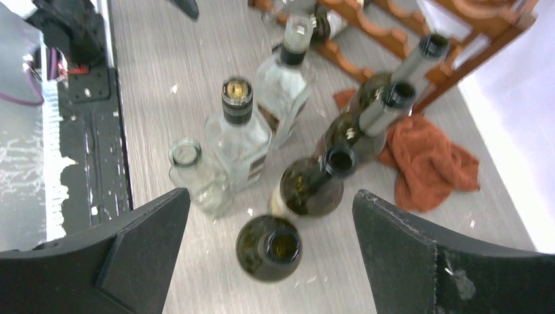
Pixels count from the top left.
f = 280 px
Prompt: If you scanned the image starting at its right edge, which would you reach last, the wine bottle near (268, 246) or the dark bottle near (357, 129)?
Response: The wine bottle.

Prompt: Scanning the image like a line of Arabic text, which would you come to first, the dark bottle near (357, 129) or the wine bottle near (268, 246)?
Response: The dark bottle.

Prompt: Cropping slivers off the image's upper edge, which object is lost sooner, the dark bottle near (357, 129) or the wine bottle near (268, 246)?
Response: The dark bottle.

Prompt: If this were one lens of a stereo pair, which would show the smaller disparity between left and right images: the wine bottle near (268, 246) or the dark bottle near (357, 129)?
Response: The dark bottle.

Prompt: In a depth map from this camera where larger values mean farther, would the dark bottle near (357, 129) have a smaller value than the wine bottle near (268, 246)?
Response: No.

